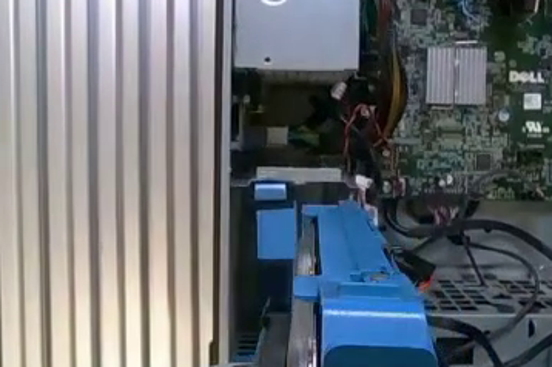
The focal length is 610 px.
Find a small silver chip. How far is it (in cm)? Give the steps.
Pixel: (457, 67)
Edge pixels: (426, 75), (486, 75)
Size in pixels = 486 - 426 = 60 px
Physical size ~ 4.4 cm
Depth = focal length * physical size / size in pixels = 610 * 4.4 / 60 = 44.7 cm
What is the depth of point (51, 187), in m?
0.489
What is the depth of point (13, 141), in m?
0.488
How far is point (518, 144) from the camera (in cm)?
46.2
